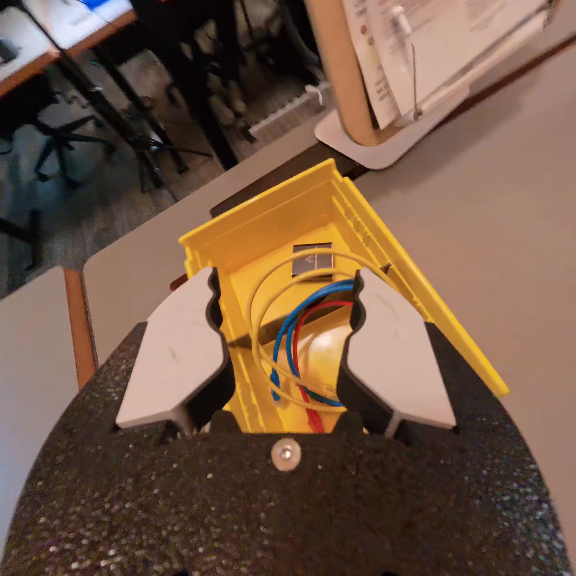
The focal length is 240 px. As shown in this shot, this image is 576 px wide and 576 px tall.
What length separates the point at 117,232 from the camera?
1.568 meters

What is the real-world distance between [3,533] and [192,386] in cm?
50.5

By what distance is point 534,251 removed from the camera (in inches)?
11.68

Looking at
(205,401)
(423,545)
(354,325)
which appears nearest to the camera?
(423,545)

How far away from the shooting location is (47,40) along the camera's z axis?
936mm

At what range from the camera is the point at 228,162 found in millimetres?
691

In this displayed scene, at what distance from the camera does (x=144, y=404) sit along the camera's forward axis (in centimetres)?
6.1

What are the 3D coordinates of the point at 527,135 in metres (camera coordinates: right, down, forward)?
(0.346, -0.221, 0.352)

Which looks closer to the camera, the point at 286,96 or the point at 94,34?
the point at 94,34

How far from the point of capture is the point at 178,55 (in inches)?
18.72

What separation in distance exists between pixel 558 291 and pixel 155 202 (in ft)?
6.063

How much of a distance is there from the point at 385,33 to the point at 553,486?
46.1 cm

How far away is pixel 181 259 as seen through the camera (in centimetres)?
42.2

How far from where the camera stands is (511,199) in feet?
1.067

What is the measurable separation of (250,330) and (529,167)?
1.432 ft

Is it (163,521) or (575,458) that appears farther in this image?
(575,458)

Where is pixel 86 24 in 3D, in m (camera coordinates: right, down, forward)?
(-0.801, -1.046, 0.959)

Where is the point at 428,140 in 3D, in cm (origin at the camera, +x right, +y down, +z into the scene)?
(22.3, -23.6, 38.9)

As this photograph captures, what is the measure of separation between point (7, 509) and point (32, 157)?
2.995 m

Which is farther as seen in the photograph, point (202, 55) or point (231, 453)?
point (202, 55)

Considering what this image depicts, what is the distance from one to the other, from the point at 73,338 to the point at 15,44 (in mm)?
1492

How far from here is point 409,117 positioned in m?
0.279

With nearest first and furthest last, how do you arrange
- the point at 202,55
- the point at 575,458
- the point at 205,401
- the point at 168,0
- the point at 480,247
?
the point at 205,401 → the point at 575,458 → the point at 480,247 → the point at 168,0 → the point at 202,55
